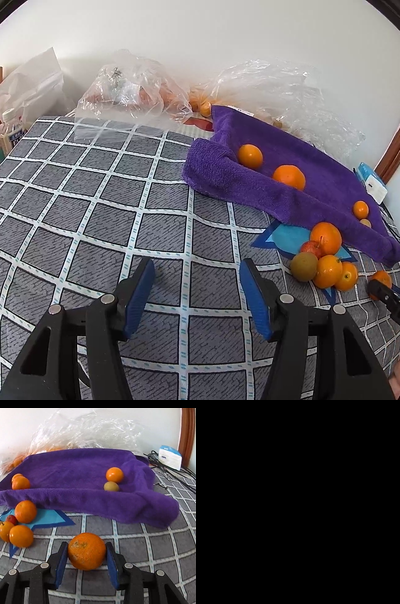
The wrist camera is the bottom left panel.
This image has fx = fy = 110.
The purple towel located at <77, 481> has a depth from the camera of 22.0 centimetres.
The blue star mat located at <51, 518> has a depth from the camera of 15.8 centimetres.
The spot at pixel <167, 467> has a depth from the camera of 30.2 centimetres.
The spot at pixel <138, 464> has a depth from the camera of 20.7 centimetres.
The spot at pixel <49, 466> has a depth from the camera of 28.7 centimetres.
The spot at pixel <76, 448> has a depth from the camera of 29.4 centimetres.
